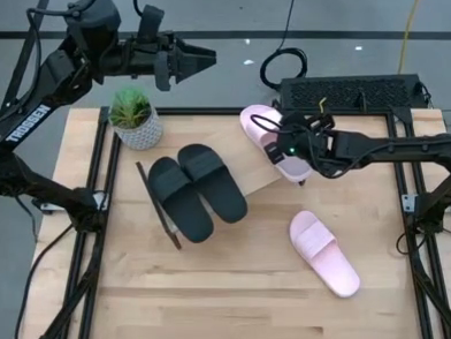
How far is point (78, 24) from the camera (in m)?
0.54
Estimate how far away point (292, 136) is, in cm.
75.3
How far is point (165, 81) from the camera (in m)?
0.56
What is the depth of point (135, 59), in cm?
60.6
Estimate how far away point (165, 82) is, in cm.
56.5
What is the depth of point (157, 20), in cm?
58.1
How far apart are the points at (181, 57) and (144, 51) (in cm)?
6.4
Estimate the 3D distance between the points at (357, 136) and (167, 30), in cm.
42.3
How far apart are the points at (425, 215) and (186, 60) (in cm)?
66.9
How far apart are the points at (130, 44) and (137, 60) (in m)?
0.03
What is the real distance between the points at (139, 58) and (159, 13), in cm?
7.9
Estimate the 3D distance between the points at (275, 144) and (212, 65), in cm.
30.2
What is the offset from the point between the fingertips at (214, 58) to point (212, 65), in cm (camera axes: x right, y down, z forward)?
-0.2, 1.7, -1.9
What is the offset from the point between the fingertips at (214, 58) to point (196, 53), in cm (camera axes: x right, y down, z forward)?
-3.4, -1.2, 1.4
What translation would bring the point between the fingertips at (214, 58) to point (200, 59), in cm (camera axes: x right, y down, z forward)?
-2.0, 1.1, -3.2
